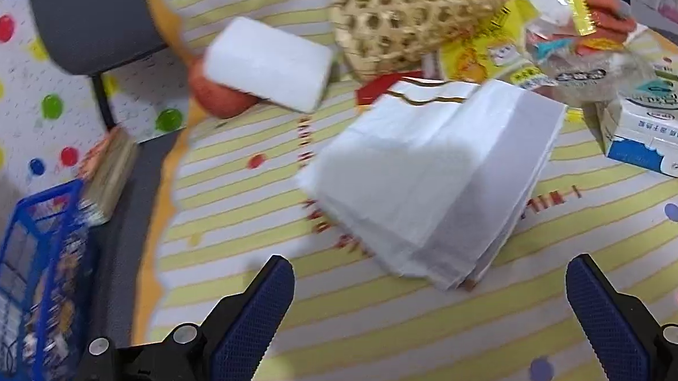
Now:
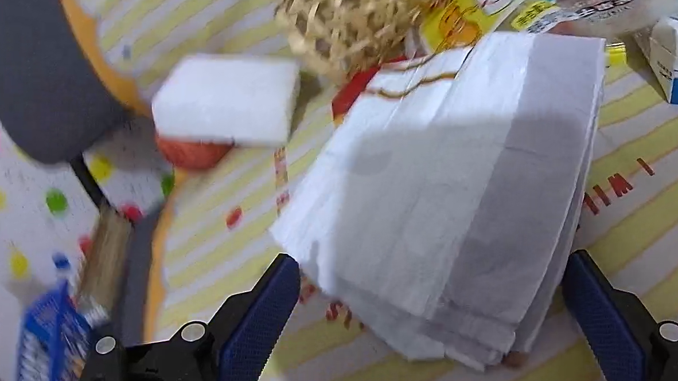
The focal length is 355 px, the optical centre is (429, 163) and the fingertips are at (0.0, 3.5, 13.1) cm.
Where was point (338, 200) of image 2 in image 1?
[360, 166]
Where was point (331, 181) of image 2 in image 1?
[355, 151]
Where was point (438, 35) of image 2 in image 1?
[454, 66]
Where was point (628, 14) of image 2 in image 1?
[595, 87]
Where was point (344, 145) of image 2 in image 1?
[368, 128]
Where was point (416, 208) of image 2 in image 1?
[421, 182]
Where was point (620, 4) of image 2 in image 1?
[592, 78]
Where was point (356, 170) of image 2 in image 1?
[377, 148]
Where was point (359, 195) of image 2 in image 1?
[378, 165]
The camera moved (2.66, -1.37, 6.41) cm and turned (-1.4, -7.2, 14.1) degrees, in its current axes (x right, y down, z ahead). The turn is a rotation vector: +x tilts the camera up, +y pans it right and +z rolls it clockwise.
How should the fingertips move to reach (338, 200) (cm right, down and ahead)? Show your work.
Match in image 1: (360, 166)
Lens distortion: small
Without the rotation = (360, 166) rotated by (1.4, 7.2, -14.1) degrees = (407, 168)
Parallax in x = 407 - 338 = 69 px
Pixels from centre = 407 - 429 = -22 px
Depth = (focal length * move right - pixels from centre * move ahead) / parallax = (355 * 2.66 - (-22) * 6.41) / 69 = (944.3 - (-141.02)) / 69 = 1085.32 / 69 = 15.7 cm
Right of the camera ~ -4.2 cm
Down from the camera ~ 1.7 cm
Offset = (right, down, depth) - fingertips = (-4.2, 1.7, 15.7) - (0.0, 3.5, 13.1) = (-4.2, -1.8, 2.6) cm
Between the fingers? no
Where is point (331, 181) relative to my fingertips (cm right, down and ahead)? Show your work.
Match in image 1: (355, 151)
Lens distortion: small
Without the rotation = (355, 151) rotated by (1.4, 7.2, -14.1) degrees = (398, 155)
Parallax in x = 398 - 331 = 67 px
Pixels from centre = 398 - 429 = -31 px
Depth = (focal length * move right - pixels from centre * move ahead) / parallax = (355 * 2.66 - (-31) * 6.41) / 67 = (944.3 - (-198.71)) / 67 = 1143.01 / 67 = 17.1 cm
Right of the camera = (x - centre x) * depth / focal length = (331 - 429) * 17.1 / 355 = -4.7 cm
Down from the camera = (y - centre y) * depth / focal length = (181 - 163) * 17.1 / 355 = 0.9 cm
Offset = (right, down, depth) - fingertips = (-4.7, 0.9, 17.1) - (0.0, 3.5, 13.1) = (-4.7, -2.6, 4.0) cm
Between the fingers? no
